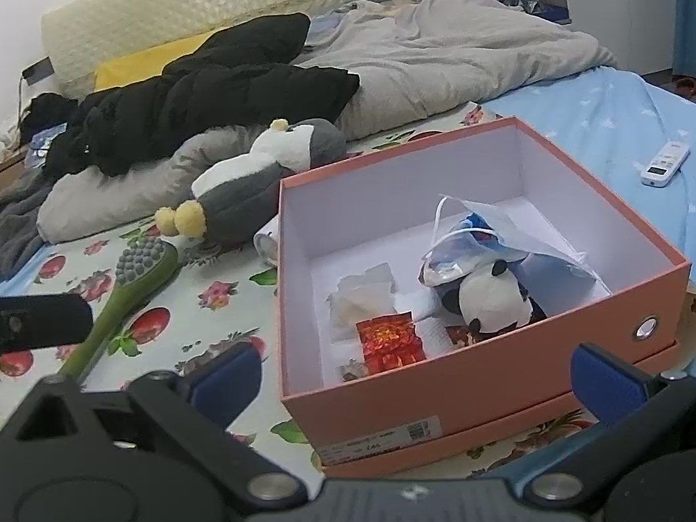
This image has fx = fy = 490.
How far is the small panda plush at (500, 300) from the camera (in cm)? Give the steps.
Actual size ≈ 5.5 cm
Opposite edges: (467, 325), (521, 285)
Size in pixels = sqrt((521 - 467)^2 + (325 - 285)^2) = 67 px
Distance from the camera = focal length * actual size / size in pixels = 490 * 5.5 / 67 = 40.2 cm
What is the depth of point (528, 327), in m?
0.301
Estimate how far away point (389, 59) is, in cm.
102.1
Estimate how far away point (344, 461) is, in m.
0.332
